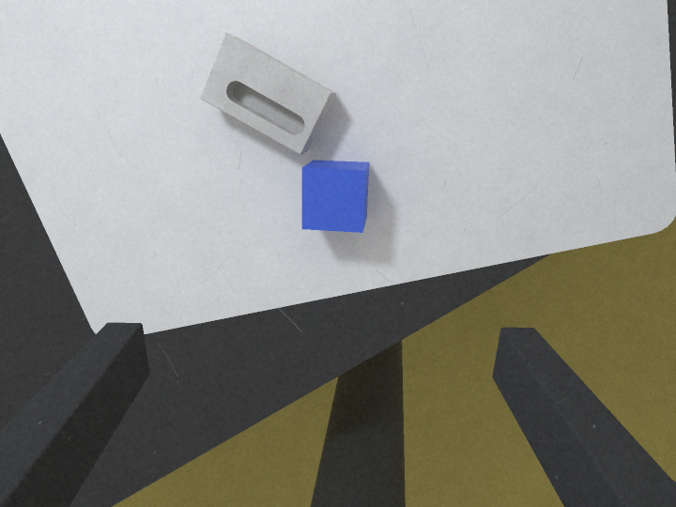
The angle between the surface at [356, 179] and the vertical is 90°.
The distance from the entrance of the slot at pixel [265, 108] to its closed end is 1.2 cm.
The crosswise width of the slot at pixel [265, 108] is 1.2 cm.
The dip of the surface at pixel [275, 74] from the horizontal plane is 0°.
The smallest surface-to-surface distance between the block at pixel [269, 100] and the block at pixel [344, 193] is 0.6 cm.
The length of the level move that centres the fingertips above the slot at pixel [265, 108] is 8.3 cm.
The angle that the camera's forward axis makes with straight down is 20°.
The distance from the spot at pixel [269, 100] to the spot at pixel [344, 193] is 7.4 cm.
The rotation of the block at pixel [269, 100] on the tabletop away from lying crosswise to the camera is 28°.
